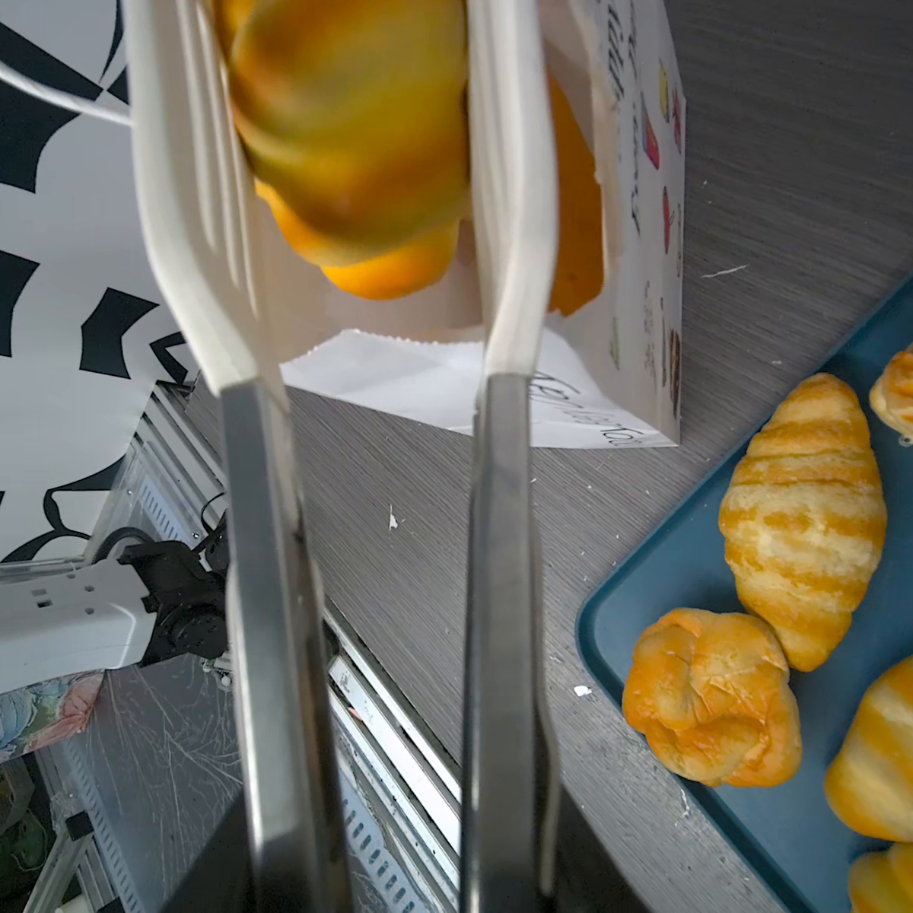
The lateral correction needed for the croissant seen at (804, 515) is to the right.
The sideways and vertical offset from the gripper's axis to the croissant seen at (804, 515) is 20 centimetres to the right and 5 centimetres down.
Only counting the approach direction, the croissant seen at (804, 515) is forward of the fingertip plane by 15 centimetres.
